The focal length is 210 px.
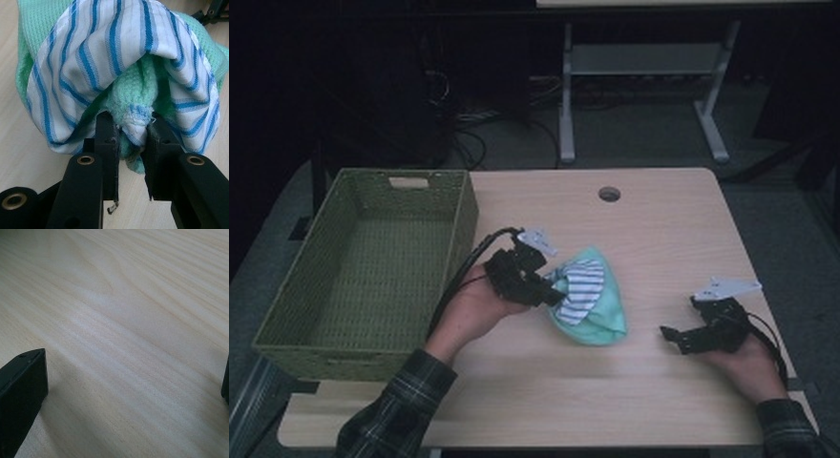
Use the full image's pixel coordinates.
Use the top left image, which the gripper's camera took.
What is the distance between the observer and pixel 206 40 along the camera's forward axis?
0.320 ft

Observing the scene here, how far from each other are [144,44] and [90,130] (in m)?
0.05

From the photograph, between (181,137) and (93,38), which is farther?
(181,137)

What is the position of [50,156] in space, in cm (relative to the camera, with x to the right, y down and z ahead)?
(-6.3, 4.1, 20.1)

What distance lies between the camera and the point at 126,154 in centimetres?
9.5

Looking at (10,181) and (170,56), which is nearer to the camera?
(170,56)

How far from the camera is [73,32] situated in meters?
0.09

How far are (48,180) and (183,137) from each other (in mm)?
145

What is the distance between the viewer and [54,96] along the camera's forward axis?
8.9 cm

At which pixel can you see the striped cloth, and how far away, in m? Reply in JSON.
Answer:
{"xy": [117, 52], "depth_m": 0.071}

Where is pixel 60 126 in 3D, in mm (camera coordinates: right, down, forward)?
(-24, 5, 92)

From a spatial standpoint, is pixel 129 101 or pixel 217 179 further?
pixel 129 101

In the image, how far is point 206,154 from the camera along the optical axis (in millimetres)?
223

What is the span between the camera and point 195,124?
0.09 m

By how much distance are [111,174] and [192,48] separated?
58mm

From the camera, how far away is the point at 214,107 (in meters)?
0.10

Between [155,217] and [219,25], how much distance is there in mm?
266

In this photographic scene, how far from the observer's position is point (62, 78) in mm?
81
